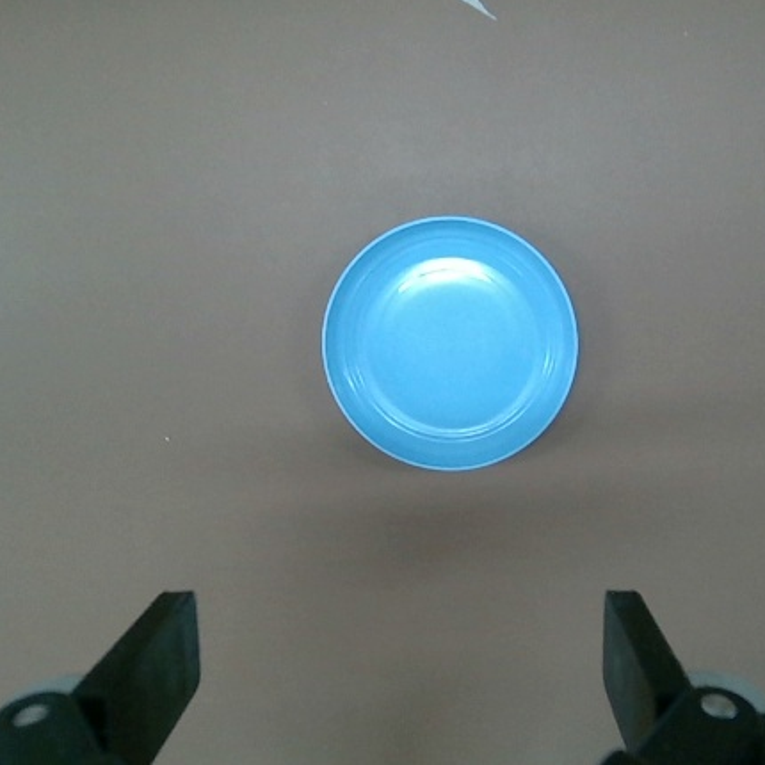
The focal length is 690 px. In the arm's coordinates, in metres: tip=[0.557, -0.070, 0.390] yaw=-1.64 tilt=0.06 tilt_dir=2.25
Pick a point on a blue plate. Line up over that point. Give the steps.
Blue plate: pixel (450, 346)
Spot straight below the gripper: (454, 361)
Offset right in the picture ≈ -0.003 m
Offset up in the picture ≈ 0.012 m
Picture right, in the arm's axes = (cos(yaw), sin(yaw)) = (cos(-1.64), sin(-1.64)) = (-0.069, -0.998)
Picture up, in the arm's axes = (-sin(yaw), cos(yaw)) = (0.998, -0.069)
Move = offset right * picture right + offset up * picture up = -0.003 * (-0.069, -0.998) + 0.012 * (0.998, -0.069) = (0.012, 0.002) m
Goal = tip + move = (0.557, -0.070) + (0.012, 0.002) = (0.569, -0.068) m
Length of the move = sqrt(0.012^2 + 0.002^2) = 0.012 m
Lined up before the move (within 0.02 m)? 0.012 < 0.02, so yes
